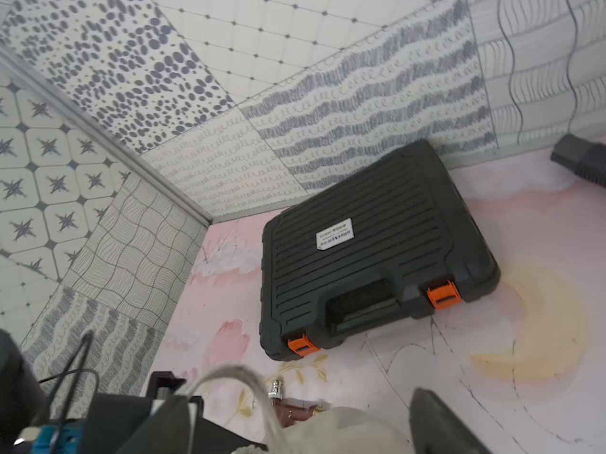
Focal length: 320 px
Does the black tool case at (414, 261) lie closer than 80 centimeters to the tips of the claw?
Yes.
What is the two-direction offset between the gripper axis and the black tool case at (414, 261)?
16.1 centimeters to the right / 15.2 centimeters down.
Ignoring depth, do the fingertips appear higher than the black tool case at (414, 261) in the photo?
No.
